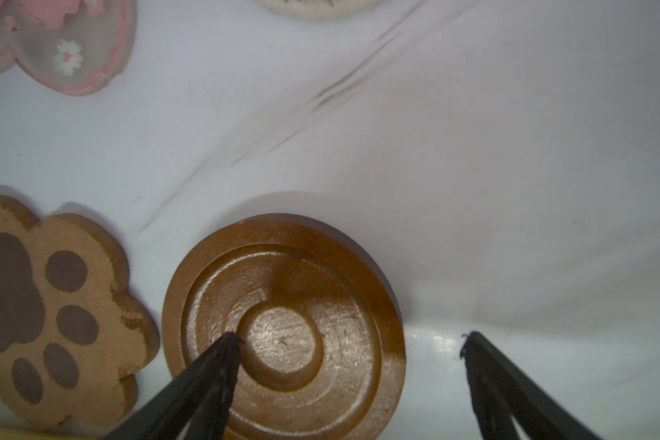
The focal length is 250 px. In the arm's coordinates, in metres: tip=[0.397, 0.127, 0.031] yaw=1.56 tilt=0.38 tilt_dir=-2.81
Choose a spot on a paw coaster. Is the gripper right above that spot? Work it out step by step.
Paw coaster: at (78, 333)
Where the gripper would land: (349, 331)
Error right in the image ~ -0.138 m
Error up in the image ~ -0.013 m
Image right, in the arm's axes = (cos(yaw), sin(yaw)) = (cos(1.56), sin(1.56)) = (0.011, 1.000)
Image up, in the arm's axes = (-sin(yaw), cos(yaw)) = (-1.000, 0.011)
Move = error right * image right + error up * image up = -0.138 * (0.011, 1.000) + (-0.013) * (-1.000, 0.011) = (0.011, -0.138) m
Goal = tip + move = (0.397, 0.127) + (0.011, -0.138) = (0.408, -0.011) m
Length of the move = sqrt(0.011**2 + (-0.138)**2) = 0.138 m
Lined up (within 0.02 m)? 0.138 >= 0.02, so no
